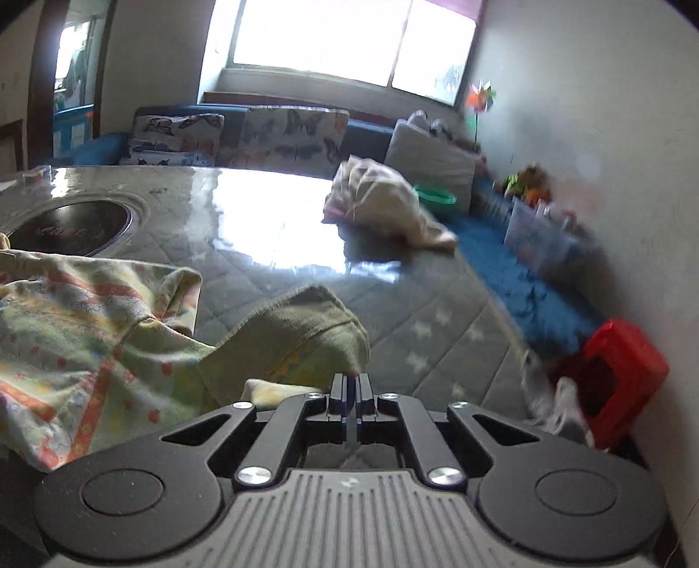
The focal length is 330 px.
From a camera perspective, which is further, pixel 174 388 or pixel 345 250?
pixel 345 250

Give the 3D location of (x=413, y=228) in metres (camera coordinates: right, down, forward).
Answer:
(0.093, -0.108, 0.460)

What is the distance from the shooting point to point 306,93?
2200mm

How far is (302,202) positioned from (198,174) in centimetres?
24.8

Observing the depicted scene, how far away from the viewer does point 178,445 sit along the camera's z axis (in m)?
0.059

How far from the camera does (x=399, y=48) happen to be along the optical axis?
7.094 feet

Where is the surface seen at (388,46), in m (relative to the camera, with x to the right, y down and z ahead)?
(0.335, -2.221, 2.151)

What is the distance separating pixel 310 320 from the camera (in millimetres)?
176

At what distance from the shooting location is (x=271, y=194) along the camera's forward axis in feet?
1.770

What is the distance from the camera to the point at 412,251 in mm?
463

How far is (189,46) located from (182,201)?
1911 millimetres

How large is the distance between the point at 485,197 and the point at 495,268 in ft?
2.429

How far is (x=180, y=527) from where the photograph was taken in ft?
0.123

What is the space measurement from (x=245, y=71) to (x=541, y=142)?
2234 millimetres

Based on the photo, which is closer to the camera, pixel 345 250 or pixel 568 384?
pixel 568 384

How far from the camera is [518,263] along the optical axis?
1398 millimetres

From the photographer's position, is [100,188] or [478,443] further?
[100,188]
